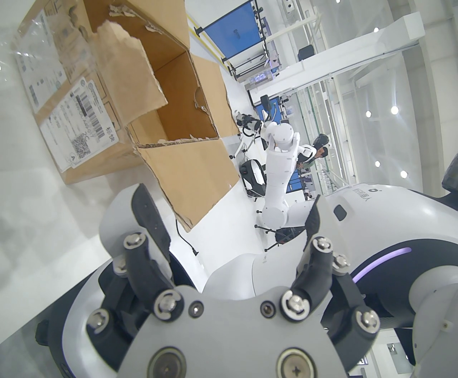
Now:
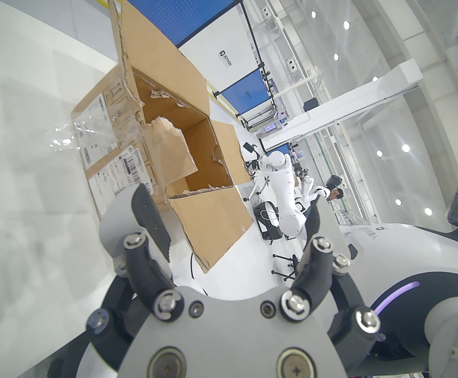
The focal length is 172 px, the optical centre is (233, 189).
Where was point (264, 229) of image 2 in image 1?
[250, 186]
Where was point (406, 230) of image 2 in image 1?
[401, 193]
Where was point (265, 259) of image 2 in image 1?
[249, 215]
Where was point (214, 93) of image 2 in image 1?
[197, 30]
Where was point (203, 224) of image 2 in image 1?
[183, 185]
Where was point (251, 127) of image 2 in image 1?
[239, 76]
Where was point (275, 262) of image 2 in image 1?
[259, 217]
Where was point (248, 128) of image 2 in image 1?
[236, 76]
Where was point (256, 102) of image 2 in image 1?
[245, 44]
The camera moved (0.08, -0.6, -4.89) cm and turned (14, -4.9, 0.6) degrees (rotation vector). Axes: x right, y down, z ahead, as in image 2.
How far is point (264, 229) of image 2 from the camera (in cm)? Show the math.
Same point in image 1: (250, 186)
Lens distortion: small
With the camera's turn undone = (250, 186) rotated by (-14, 4.9, -0.6) degrees = (266, 229)
Parallax in x = 266 - 264 = 2 px, too small to triangulate
Depth ≈ 314.9 cm
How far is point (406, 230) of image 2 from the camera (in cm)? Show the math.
Same point in image 1: (401, 193)
Lens distortion: too large to triangulate
Depth ≈ 32.8 cm
